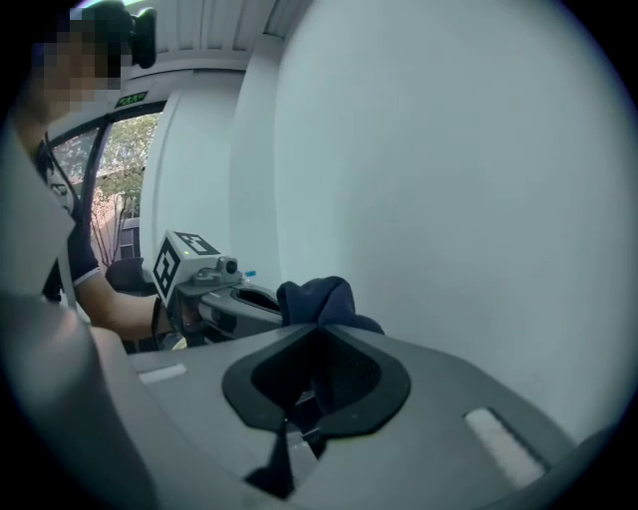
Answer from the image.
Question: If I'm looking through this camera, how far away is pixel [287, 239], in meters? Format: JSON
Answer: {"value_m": 0.604}

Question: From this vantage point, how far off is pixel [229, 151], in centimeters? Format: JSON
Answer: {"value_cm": 53.2}

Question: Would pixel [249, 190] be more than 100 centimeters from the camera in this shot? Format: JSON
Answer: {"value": false}

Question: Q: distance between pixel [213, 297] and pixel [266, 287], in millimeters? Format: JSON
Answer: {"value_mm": 506}

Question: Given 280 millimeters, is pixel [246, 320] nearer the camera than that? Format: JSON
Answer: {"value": true}

